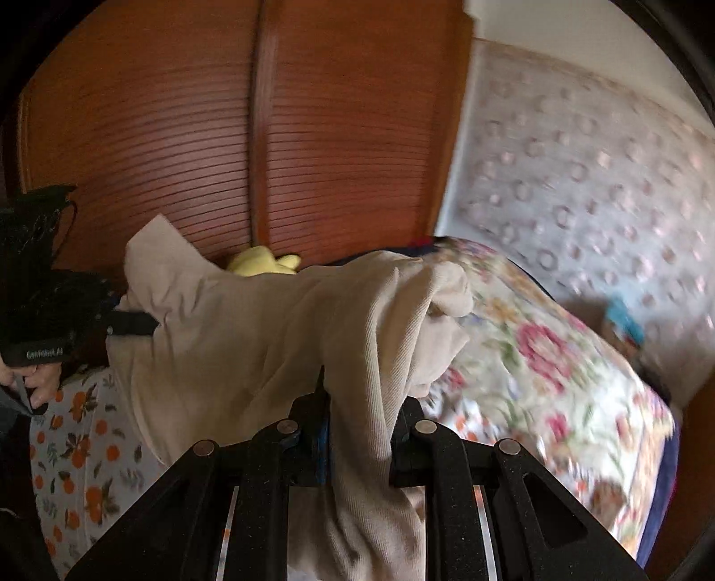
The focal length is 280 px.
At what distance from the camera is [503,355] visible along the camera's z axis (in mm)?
718

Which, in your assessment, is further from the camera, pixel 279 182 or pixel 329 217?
pixel 329 217

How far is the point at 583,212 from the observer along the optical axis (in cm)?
115.7

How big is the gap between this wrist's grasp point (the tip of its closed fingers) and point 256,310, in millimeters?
94

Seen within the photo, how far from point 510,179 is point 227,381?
6.312ft

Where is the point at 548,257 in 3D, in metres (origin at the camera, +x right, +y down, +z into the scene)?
(1.235, -0.310, 1.449)

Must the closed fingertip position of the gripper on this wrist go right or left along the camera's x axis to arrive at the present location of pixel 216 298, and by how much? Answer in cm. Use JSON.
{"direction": "left", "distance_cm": 10.5}

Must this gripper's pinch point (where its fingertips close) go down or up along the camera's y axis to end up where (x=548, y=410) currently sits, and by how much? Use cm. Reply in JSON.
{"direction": "down", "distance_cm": 24.9}

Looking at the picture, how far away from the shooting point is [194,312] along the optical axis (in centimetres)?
18.0

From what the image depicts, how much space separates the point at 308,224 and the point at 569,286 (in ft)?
5.319

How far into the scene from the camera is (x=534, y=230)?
1.478 m

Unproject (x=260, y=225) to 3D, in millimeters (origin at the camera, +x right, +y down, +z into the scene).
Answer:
(-264, -217, 701)

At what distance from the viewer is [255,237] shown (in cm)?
72.2

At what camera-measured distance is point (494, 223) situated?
169.8 centimetres

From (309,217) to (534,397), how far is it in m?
0.825

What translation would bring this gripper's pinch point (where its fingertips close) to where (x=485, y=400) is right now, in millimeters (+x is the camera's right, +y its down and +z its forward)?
(310, 194, 463)

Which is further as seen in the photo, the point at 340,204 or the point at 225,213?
the point at 340,204

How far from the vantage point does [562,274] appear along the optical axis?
1402mm

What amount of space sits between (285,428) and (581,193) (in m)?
1.846

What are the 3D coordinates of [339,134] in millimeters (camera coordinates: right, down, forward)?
(-47, -477, 664)

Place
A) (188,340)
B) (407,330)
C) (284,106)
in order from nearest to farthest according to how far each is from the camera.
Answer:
(407,330) → (188,340) → (284,106)

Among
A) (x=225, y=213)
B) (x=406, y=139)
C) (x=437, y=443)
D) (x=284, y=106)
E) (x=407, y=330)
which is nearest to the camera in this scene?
(x=437, y=443)

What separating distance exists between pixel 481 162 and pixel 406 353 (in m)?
1.990

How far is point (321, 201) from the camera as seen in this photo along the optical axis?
2.533 feet

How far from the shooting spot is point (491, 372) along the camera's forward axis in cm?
66.5

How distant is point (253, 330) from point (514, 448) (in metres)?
0.165

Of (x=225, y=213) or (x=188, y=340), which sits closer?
(x=188, y=340)
